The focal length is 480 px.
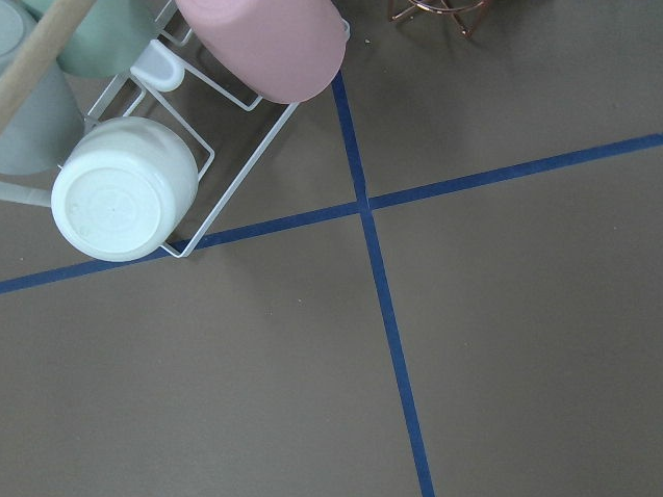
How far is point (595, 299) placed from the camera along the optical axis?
0.376 meters

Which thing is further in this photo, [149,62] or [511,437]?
[511,437]

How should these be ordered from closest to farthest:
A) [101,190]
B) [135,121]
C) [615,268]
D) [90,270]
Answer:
[101,190]
[135,121]
[615,268]
[90,270]

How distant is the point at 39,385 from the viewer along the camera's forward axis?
1.330 ft

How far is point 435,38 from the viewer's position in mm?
381

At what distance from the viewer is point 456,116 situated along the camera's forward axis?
381 mm

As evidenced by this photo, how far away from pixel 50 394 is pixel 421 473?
0.314 metres

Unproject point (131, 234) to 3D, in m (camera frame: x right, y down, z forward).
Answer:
(-0.099, -0.007, 0.241)

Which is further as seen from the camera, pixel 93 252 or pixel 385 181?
pixel 385 181

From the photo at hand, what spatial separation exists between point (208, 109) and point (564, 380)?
35.5 centimetres

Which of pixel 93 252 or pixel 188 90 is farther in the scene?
pixel 188 90

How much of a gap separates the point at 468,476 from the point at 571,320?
0.148 m

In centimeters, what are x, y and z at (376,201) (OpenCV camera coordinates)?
(3.6, -3.8, 38.6)

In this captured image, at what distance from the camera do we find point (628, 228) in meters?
0.373

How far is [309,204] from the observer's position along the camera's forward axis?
38.9 cm

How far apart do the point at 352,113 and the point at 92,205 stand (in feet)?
0.720

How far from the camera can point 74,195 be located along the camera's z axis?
0.230 m

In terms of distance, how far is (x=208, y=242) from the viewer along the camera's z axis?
0.395 metres

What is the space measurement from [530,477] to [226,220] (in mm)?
317

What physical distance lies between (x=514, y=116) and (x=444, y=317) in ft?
0.545

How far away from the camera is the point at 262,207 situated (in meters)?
0.392

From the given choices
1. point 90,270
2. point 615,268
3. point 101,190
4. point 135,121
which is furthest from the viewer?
point 90,270

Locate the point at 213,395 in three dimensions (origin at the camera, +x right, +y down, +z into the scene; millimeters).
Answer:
(-96, 121, 396)
